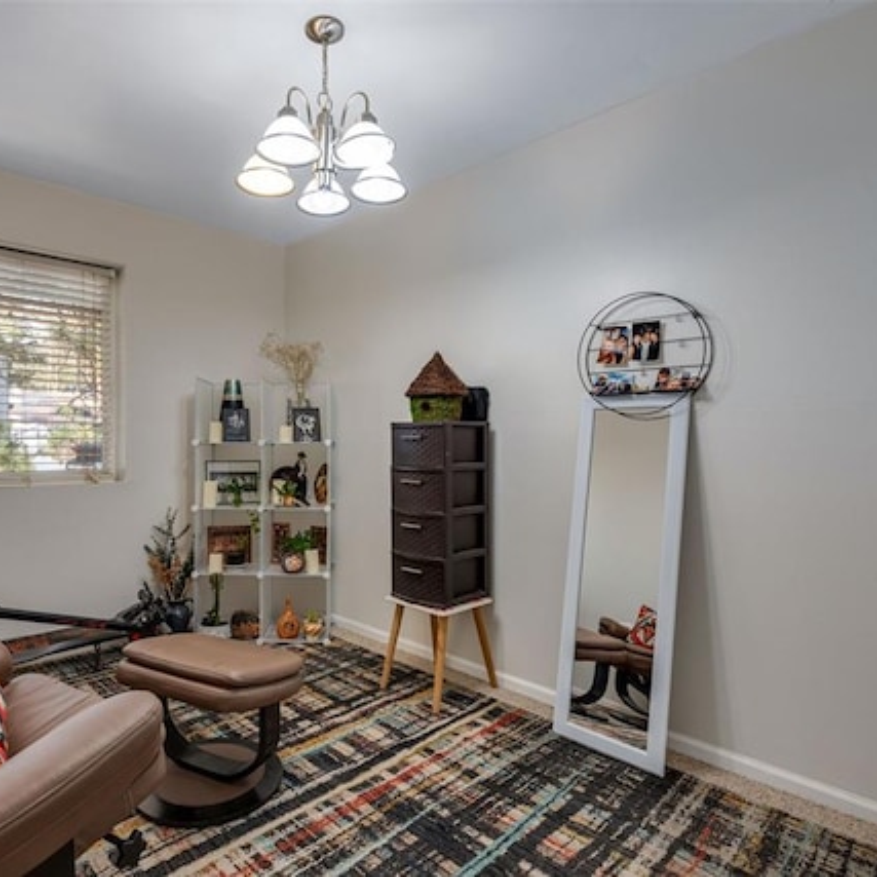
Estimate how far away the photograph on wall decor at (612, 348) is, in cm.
253.3
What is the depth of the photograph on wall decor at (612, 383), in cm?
251.4
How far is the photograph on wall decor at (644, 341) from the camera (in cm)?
243.8
